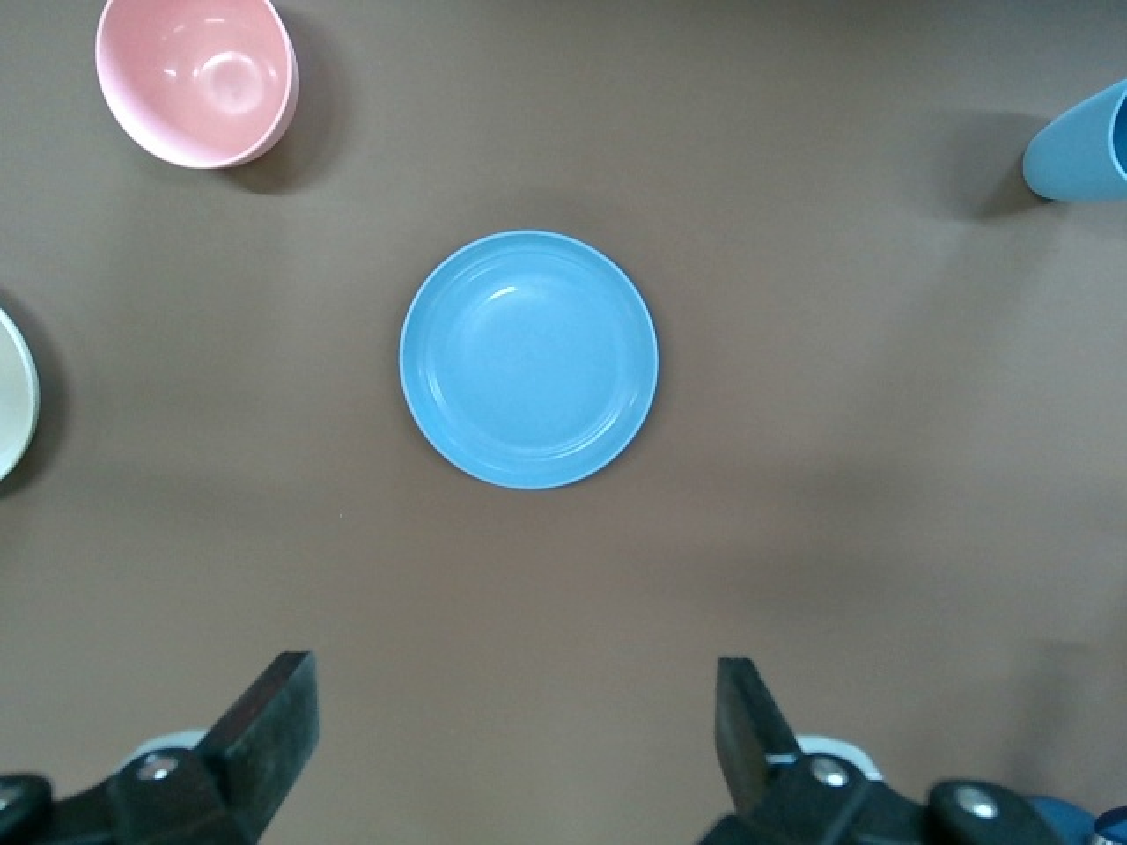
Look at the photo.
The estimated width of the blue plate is 7.9 in.
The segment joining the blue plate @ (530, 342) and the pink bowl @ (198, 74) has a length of 12.5 in.
